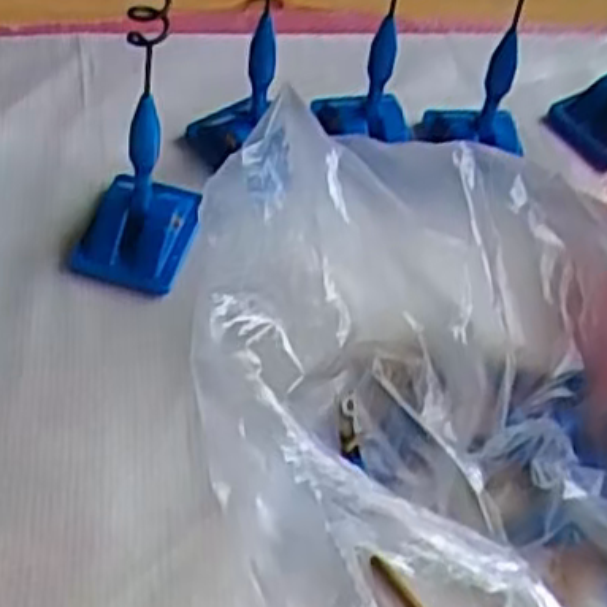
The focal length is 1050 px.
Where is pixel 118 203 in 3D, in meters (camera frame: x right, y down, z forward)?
(-0.062, -0.033, 0.344)

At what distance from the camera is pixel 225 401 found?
232mm

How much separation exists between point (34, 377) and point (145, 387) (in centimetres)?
3.5

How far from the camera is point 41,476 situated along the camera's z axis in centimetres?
29.4

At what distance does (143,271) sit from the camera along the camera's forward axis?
33.4 centimetres

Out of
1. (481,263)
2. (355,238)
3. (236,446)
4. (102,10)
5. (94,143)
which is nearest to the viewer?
(236,446)

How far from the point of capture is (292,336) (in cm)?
27.6

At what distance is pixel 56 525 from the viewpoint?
28.4 cm

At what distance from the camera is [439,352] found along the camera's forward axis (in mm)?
282

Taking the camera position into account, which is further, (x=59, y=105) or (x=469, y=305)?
(x=59, y=105)

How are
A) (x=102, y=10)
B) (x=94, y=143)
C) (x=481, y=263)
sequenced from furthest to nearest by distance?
(x=102, y=10)
(x=94, y=143)
(x=481, y=263)

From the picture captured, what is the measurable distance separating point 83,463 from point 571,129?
231 millimetres

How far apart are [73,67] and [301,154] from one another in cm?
12.3

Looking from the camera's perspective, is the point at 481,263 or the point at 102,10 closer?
the point at 481,263

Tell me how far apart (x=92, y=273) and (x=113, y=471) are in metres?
0.073

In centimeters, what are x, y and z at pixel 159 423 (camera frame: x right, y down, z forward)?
(-4.2, 3.4, 30.4)

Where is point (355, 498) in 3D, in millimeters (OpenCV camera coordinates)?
(11, 40, 226)

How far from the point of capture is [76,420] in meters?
0.305

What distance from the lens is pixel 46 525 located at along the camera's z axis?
0.933ft

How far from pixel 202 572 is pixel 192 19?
24.6 centimetres

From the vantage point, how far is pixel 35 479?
292mm

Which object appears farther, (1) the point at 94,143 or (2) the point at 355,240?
(1) the point at 94,143
